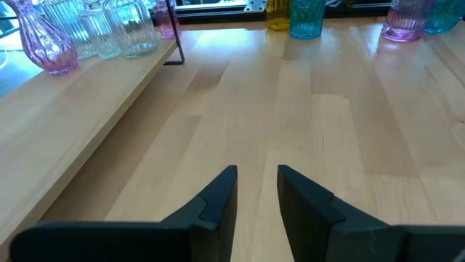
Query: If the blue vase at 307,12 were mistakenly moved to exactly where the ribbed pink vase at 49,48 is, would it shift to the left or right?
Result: Left.
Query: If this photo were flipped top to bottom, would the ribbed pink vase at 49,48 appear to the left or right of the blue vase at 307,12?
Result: Left.
